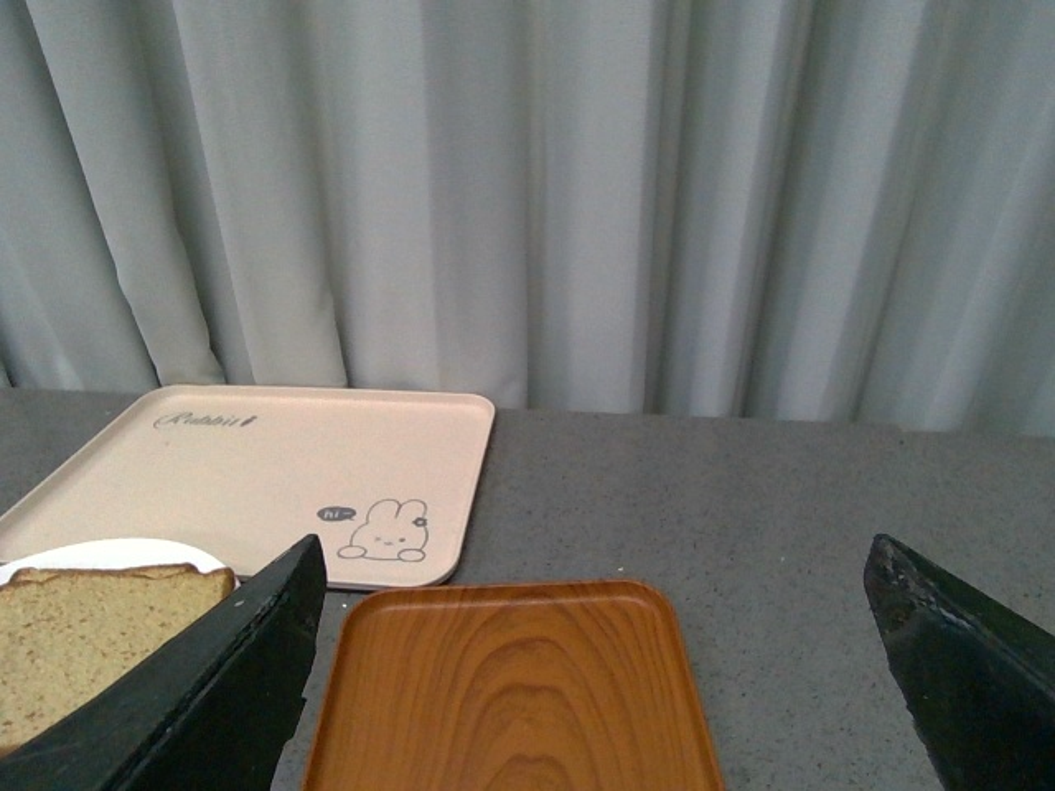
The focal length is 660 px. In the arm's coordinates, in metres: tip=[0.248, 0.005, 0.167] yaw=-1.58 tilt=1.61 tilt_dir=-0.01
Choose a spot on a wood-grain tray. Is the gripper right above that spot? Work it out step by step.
Wood-grain tray: at (551, 684)
Going straight down, the gripper lands: below the picture
Offset right in the picture ≈ -0.004 m
Offset up in the picture ≈ 0.196 m
Picture right, in the arm's axes = (cos(yaw), sin(yaw)) = (cos(-1.58), sin(-1.58)) = (-0.009, -1.000)
Picture up, in the arm's axes = (-sin(yaw), cos(yaw)) = (1.000, -0.009)
Move = offset right · picture right + offset up · picture up = -0.004 · (-0.009, -1.000) + 0.196 · (1.000, -0.009) = (0.196, 0.002) m
Goal = tip + move = (0.248, 0.005) + (0.196, 0.002) = (0.444, 0.007) m
Length of the move = √(0.196² + 0.002²) = 0.196 m
Lined up (within 0.02 m)? 0.196 ≥ 0.02, so no
